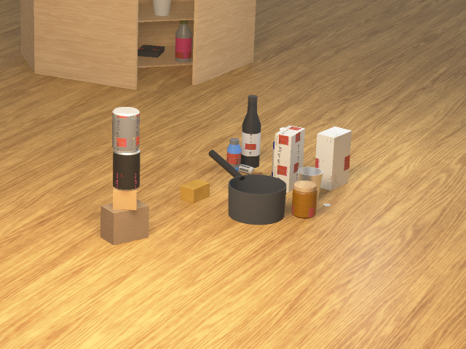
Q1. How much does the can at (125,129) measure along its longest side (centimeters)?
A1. 12 cm

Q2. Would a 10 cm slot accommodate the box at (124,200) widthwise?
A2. Yes

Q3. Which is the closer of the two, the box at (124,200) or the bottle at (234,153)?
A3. The box

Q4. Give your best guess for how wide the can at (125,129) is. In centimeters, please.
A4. 7 cm

